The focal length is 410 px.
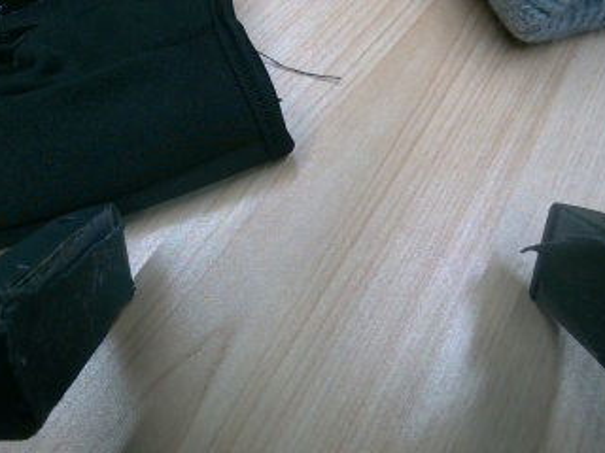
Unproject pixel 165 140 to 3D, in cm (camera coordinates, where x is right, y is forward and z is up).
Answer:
(-3.2, 9.6, 2.0)

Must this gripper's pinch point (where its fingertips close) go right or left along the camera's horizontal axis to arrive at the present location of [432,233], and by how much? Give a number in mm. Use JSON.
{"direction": "right", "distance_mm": 22}

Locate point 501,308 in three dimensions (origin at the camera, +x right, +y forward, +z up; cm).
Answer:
(4.6, 9.4, -1.9)

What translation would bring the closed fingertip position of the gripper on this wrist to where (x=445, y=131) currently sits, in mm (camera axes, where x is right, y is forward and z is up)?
(29, 1, 28)

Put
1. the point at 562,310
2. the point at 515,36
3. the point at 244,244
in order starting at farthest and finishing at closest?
the point at 515,36, the point at 244,244, the point at 562,310

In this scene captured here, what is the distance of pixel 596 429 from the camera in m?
0.085

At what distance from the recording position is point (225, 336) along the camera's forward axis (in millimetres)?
91

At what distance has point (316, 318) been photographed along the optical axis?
0.093m

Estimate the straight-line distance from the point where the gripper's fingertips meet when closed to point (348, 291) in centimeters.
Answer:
2.1

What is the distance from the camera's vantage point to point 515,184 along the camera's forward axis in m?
0.107

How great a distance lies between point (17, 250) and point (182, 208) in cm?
4.2

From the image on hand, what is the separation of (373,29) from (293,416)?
11.2 cm

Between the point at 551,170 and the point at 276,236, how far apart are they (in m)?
0.075

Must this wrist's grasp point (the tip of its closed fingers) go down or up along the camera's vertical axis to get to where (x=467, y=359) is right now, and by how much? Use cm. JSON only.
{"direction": "down", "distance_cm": 2.7}

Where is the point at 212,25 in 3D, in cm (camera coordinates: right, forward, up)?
(-2.4, 10.8, 5.3)

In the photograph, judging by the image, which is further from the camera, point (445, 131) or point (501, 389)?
point (445, 131)

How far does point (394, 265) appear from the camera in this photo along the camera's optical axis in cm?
9.8

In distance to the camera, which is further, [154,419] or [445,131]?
[445,131]

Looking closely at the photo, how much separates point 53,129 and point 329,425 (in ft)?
0.300

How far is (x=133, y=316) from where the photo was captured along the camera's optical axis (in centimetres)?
9.3

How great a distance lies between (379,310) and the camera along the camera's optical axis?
94 mm

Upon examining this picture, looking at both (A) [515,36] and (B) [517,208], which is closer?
(B) [517,208]

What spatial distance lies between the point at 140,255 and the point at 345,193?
5.2 cm

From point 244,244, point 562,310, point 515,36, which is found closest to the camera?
point 562,310

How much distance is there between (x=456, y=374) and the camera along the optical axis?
8.9 centimetres

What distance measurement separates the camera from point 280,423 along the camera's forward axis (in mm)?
85

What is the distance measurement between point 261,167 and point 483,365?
7.1cm
